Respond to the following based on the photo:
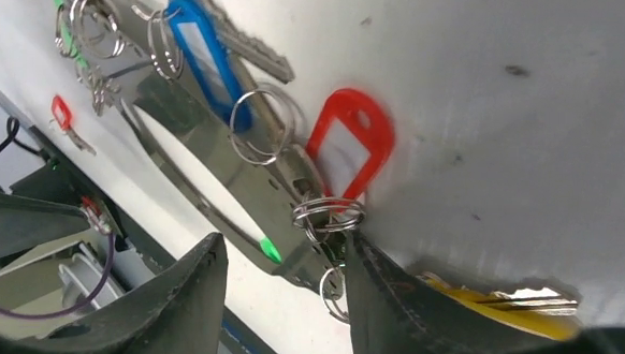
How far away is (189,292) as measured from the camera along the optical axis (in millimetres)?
91

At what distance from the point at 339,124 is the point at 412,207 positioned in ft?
0.10

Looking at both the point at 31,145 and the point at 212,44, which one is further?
the point at 31,145

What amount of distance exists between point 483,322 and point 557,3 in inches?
2.02

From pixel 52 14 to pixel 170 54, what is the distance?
0.14 m

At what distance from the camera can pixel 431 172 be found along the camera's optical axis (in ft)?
0.36

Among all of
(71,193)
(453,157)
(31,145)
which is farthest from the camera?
(31,145)

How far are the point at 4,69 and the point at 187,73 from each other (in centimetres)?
41.6

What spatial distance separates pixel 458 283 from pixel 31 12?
291 mm

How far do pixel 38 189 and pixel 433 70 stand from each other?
514mm

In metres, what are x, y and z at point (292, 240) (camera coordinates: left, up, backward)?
(0.008, -0.024, -0.172)

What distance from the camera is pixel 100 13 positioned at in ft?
0.61

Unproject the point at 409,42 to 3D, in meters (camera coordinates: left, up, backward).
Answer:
(-0.019, 0.027, -0.094)

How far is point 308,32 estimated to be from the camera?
0.11 metres

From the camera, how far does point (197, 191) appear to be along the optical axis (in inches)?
9.39

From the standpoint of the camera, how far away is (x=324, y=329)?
0.22 m

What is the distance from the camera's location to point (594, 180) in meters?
0.08

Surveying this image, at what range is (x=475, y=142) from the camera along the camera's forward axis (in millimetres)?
96

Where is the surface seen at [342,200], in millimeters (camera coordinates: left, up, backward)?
(-9, -7, -138)

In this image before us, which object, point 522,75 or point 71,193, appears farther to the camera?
point 71,193

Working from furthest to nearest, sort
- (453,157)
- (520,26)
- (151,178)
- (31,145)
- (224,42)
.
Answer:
1. (31,145)
2. (151,178)
3. (224,42)
4. (453,157)
5. (520,26)

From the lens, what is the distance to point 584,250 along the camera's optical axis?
0.303ft

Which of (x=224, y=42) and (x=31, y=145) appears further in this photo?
(x=31, y=145)
